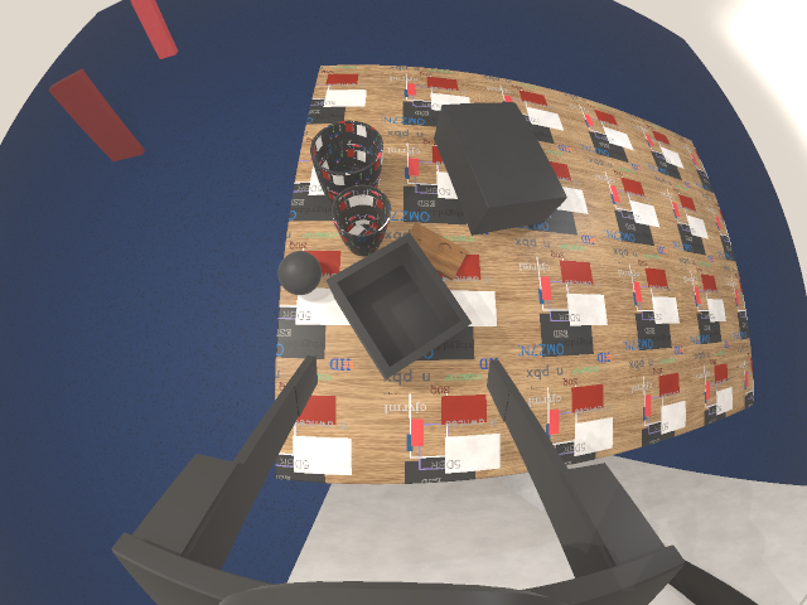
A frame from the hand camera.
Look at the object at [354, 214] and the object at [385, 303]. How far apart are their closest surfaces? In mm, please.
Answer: 18 mm
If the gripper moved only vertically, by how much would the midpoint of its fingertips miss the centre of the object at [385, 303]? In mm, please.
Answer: 83 mm
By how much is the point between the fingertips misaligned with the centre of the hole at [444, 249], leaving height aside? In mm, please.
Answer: 194 mm
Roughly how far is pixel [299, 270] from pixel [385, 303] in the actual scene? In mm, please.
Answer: 118 mm
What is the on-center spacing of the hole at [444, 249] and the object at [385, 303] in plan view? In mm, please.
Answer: 117 mm
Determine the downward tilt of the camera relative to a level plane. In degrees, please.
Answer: 75 degrees
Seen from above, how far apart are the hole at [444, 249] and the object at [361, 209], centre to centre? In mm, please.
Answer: 113 mm
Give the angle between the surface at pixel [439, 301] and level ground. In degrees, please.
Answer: 89 degrees
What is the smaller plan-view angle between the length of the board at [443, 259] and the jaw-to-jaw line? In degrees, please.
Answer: 28 degrees
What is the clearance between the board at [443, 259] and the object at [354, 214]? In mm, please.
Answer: 25 mm
